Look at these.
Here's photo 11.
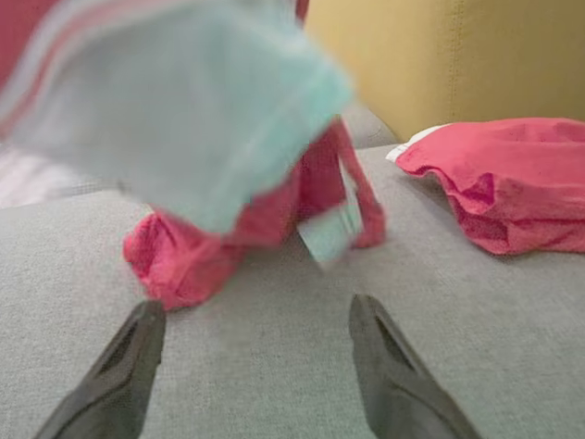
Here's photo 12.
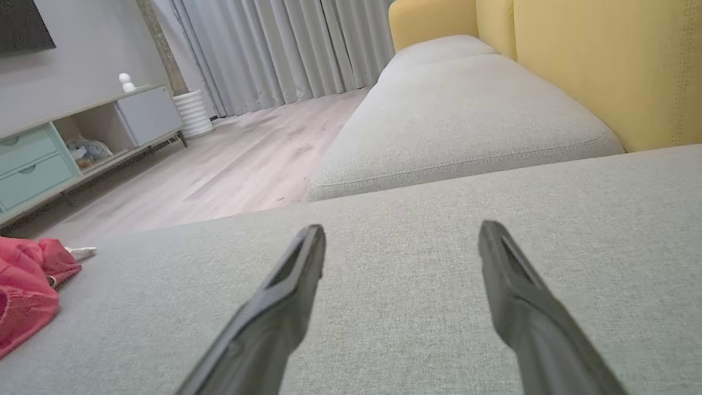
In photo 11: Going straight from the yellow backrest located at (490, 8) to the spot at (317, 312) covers 20.0 inches.
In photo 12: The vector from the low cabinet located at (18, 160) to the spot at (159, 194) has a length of 25.4 inches.
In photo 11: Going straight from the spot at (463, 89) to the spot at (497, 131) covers 12.7 inches.
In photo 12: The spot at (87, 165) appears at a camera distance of 100.4 inches.
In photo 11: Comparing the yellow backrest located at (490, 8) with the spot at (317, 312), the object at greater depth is the yellow backrest located at (490, 8).
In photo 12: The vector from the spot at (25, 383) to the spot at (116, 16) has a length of 141.3 inches.
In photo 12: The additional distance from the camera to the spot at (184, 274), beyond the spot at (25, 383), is 3.3 inches.
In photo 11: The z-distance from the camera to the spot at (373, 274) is 10.9 inches.
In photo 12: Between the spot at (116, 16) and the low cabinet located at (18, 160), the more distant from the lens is the spot at (116, 16).
